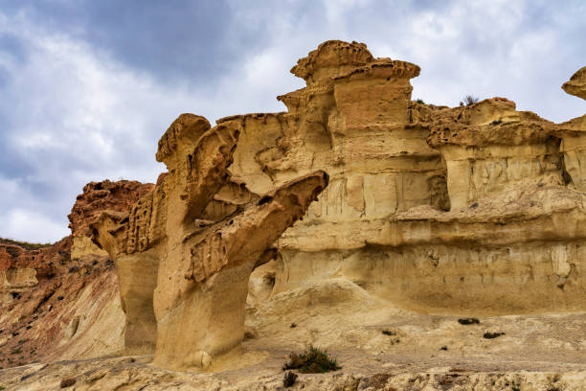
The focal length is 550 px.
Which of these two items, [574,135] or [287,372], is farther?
[574,135]

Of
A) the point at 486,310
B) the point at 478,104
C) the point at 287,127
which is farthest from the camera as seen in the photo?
the point at 287,127

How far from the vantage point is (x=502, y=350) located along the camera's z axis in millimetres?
12836

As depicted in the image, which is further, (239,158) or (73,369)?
(239,158)

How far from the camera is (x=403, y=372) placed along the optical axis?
9.80 m

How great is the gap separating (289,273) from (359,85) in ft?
27.1

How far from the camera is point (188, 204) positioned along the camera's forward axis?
14.5 meters

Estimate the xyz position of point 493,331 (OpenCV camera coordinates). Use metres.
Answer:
(5.14, 3.47, 14.15)

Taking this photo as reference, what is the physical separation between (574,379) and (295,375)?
15.6 ft

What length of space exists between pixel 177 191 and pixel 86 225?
24050 mm

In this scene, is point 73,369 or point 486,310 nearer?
point 73,369

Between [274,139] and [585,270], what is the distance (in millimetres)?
14971

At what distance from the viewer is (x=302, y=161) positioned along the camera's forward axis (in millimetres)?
24125

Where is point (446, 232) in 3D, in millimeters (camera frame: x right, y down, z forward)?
(5050, 1211, 18141)

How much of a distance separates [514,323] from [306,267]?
937 cm

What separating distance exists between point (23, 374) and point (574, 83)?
1967 cm

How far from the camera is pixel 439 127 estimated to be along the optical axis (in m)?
20.1

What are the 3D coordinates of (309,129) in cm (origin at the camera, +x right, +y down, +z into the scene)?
(74, -291, 2448)

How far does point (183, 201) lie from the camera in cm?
1491

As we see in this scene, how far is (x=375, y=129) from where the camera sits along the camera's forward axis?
22500 millimetres

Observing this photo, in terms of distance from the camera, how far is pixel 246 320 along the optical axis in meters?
18.7

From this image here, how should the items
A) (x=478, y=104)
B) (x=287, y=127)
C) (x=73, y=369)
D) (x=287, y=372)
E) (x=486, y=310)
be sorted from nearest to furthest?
(x=287, y=372) → (x=73, y=369) → (x=486, y=310) → (x=478, y=104) → (x=287, y=127)

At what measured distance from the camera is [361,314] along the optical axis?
56.3ft
